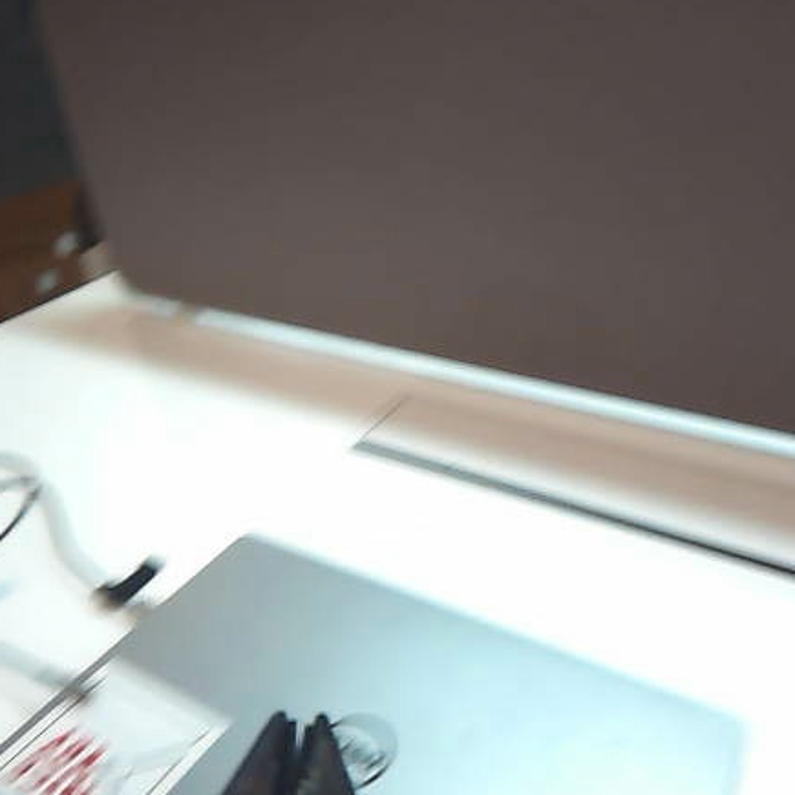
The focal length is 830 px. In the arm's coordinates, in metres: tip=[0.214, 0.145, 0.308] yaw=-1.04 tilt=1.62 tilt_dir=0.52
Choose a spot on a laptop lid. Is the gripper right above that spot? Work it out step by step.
Laptop lid: pixel (518, 722)
Spot straight below the gripper: below the picture
Error right in the picture ≈ 0.063 m
Error up in the picture ≈ 0.232 m
Picture right, in the arm's axes = (cos(yaw), sin(yaw)) = (cos(-1.04), sin(-1.04)) = (0.506, -0.862)
Picture up, in the arm's axes = (-sin(yaw), cos(yaw)) = (0.862, 0.506)
Move = error right × picture right + error up × picture up = 0.063 × (0.506, -0.862) + 0.232 × (0.862, 0.506) = (0.232, 0.063) m
Goal = tip + move = (0.214, 0.145) + (0.232, 0.063) = (0.446, 0.208) m
Length of the move = √(0.232² + 0.063²) = 0.240 m
Lined up (within 0.02 m)? 0.240 ≥ 0.02, so no
